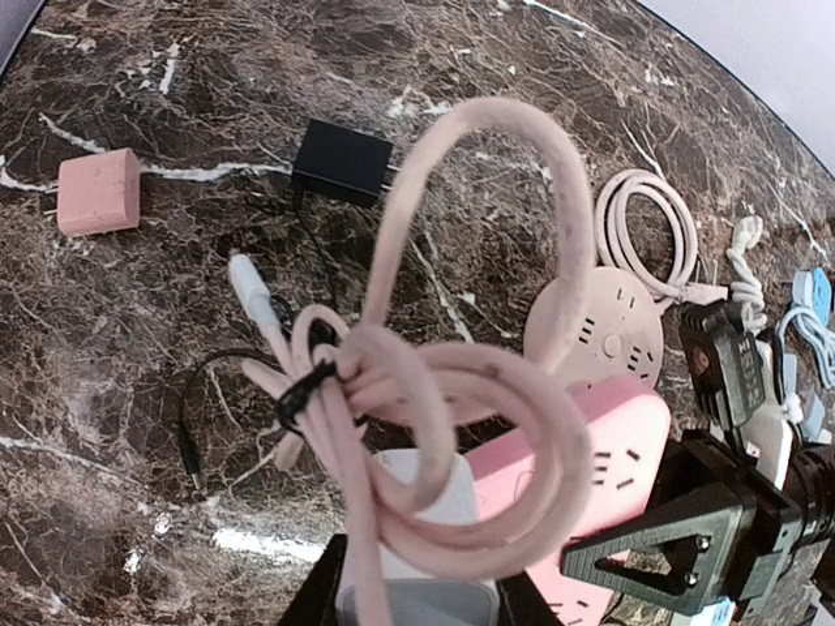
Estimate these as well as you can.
Q1. How far away from the viewer does the black adapter near (341, 163) sit?
A1. That's 22.4 cm.

Q2. how wide the black adapter near (341, 163) is?
A2. 4.7 cm wide.

